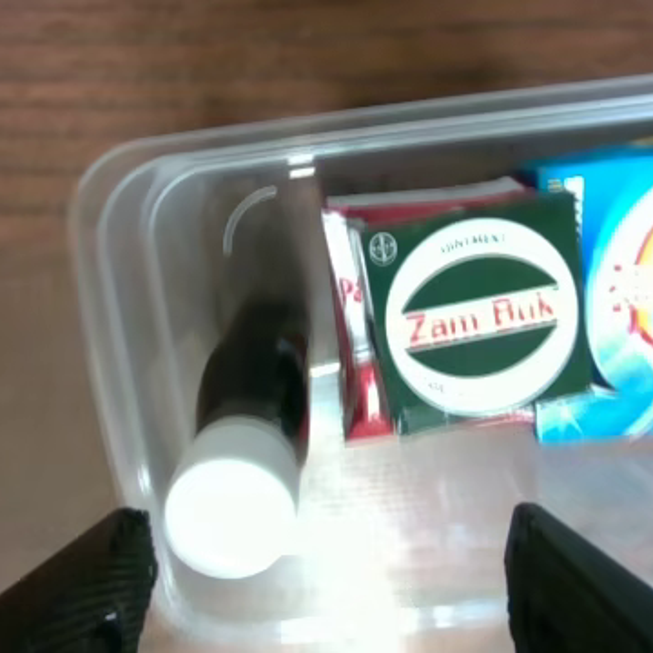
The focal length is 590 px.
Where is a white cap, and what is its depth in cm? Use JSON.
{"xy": [231, 501], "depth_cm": 13.0}
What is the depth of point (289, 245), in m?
0.23
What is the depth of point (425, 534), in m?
0.27
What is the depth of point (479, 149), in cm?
22.1
